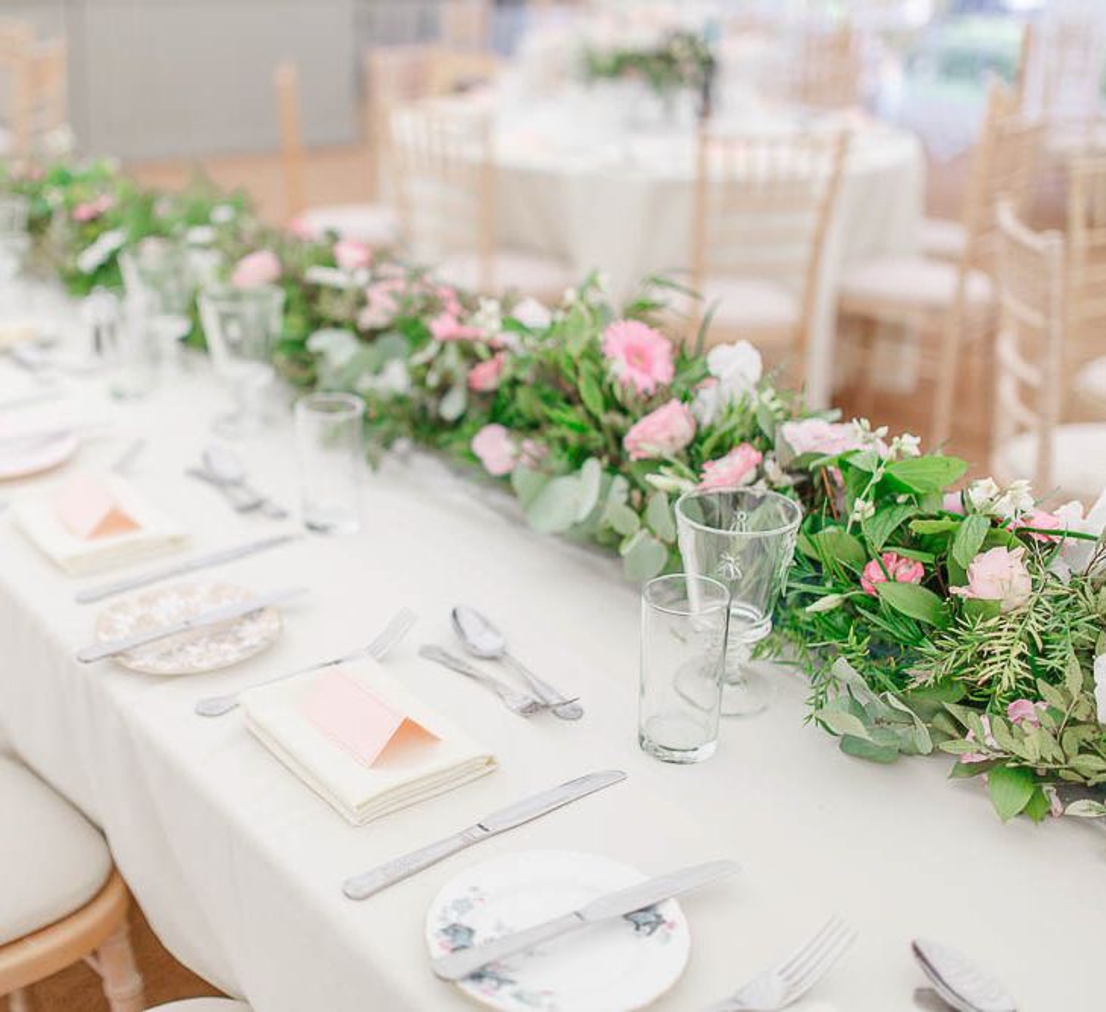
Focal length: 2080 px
[request] Identify the larger of the silver knife at (580, 918) and the drinking glass at (742, 568).
[reply] the silver knife
[request] Depth reading at the folded cream napkin at (363, 739)? No need to be exact. Write numbers in words.
[reply] one hundred forty-five centimetres
[request] The silver fork at (345, 659), length end to end? No need to be exact. Write numbers in words.
[reply] nineteen centimetres
[request] What depth does the camera see the silver fork at (345, 659) at? No need to be exact. Write numbers in words.
[reply] one hundred fifty-nine centimetres
